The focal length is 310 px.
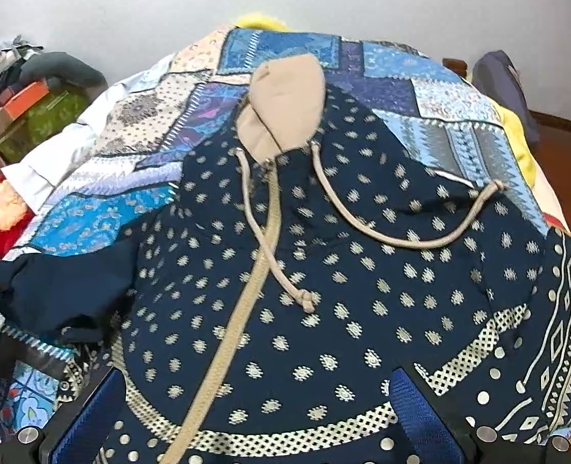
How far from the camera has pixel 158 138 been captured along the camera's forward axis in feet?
1.693

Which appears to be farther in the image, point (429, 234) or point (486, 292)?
point (429, 234)

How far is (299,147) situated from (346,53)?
0.425 meters

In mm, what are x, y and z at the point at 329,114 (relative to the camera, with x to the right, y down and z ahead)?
(51, -134, 336)

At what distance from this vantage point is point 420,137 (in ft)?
1.127

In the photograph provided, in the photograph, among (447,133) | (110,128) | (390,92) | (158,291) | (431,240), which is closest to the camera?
(431,240)

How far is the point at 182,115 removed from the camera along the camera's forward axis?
552 mm

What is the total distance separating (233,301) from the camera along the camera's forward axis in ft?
0.836

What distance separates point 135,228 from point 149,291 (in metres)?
0.106

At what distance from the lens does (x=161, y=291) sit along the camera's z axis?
12.05 inches

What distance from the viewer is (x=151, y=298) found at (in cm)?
30.6

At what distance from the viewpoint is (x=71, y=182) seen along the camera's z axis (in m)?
0.493

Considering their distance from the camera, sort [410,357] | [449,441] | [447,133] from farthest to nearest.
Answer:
1. [447,133]
2. [410,357]
3. [449,441]

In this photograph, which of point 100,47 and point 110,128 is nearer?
point 110,128

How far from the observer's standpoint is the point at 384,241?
25.3cm

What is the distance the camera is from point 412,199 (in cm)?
25.3

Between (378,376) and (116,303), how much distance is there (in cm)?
27.7

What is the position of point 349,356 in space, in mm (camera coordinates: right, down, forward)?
(45, 82, 196)

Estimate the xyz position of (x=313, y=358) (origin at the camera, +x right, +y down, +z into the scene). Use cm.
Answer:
(2.0, 8.6, 20.0)

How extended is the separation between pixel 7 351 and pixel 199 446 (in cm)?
33.9

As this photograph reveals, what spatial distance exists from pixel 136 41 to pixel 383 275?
1.661 m

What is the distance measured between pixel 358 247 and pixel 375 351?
0.092m

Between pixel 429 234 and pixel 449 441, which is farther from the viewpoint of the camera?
pixel 429 234
